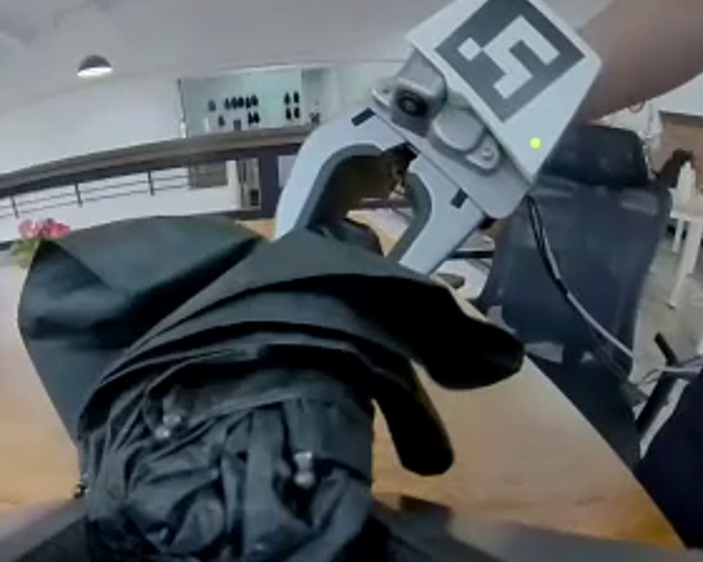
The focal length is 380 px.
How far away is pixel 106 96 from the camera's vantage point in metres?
4.776

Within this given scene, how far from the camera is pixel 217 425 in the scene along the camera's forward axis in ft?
0.290

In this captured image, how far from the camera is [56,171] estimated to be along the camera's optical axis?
86.1cm

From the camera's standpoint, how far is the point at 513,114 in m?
0.180

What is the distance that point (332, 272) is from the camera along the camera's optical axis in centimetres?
11.5

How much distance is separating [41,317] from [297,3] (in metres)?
6.445

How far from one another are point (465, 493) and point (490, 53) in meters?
0.274

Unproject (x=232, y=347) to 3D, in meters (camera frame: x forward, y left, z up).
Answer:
(0.098, 0.031, -0.018)

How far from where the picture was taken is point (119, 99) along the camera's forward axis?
16.133 ft

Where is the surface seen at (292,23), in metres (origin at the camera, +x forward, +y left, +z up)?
(5.253, 0.640, 3.915)

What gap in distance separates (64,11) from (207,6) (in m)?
1.983

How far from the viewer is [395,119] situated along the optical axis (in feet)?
0.686

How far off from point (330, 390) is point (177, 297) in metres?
0.065

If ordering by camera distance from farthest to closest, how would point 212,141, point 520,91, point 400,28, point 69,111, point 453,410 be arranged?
point 400,28, point 69,111, point 212,141, point 453,410, point 520,91

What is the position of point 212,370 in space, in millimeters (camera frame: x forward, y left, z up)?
(95, 37, -24)

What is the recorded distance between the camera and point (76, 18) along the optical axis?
12.064 feet

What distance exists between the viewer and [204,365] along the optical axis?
0.094m

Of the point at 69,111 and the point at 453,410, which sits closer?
the point at 453,410

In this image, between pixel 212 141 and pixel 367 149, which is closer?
pixel 367 149

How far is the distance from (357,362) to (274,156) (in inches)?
41.03

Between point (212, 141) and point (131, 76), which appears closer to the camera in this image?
point (212, 141)

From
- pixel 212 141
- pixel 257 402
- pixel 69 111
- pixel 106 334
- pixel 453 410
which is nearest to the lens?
pixel 257 402

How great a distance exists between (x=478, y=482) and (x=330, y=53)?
6.743 meters
